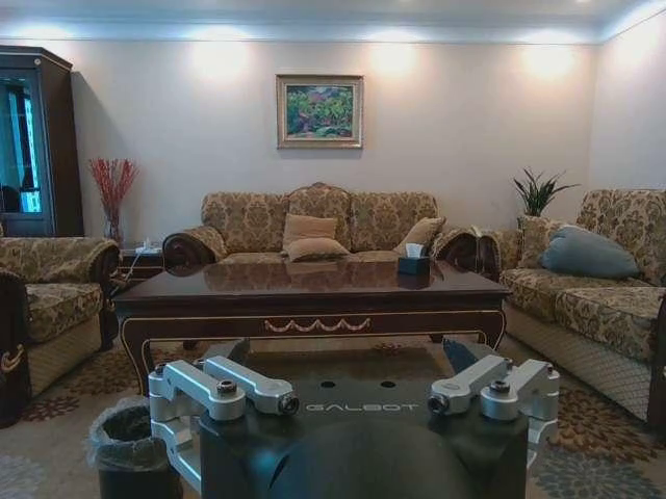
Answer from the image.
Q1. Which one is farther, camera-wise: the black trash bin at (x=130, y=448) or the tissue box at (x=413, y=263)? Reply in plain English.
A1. The tissue box is further.

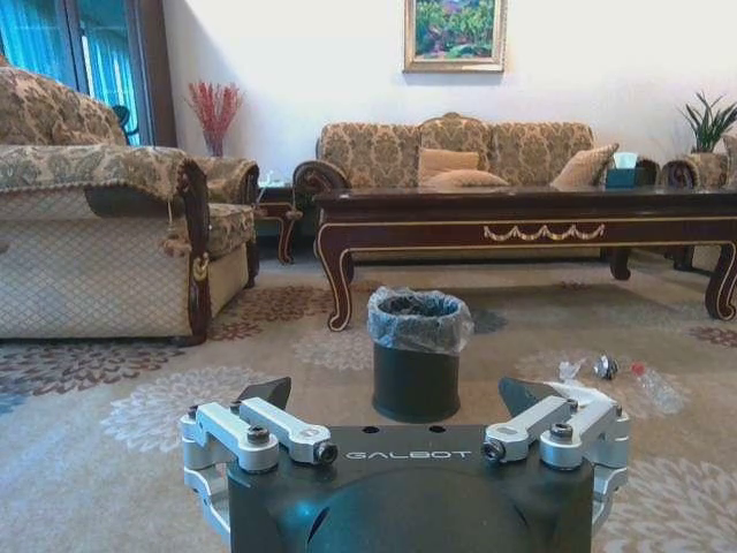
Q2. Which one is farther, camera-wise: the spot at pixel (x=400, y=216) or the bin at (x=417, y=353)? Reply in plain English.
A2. The spot at pixel (x=400, y=216) is further.

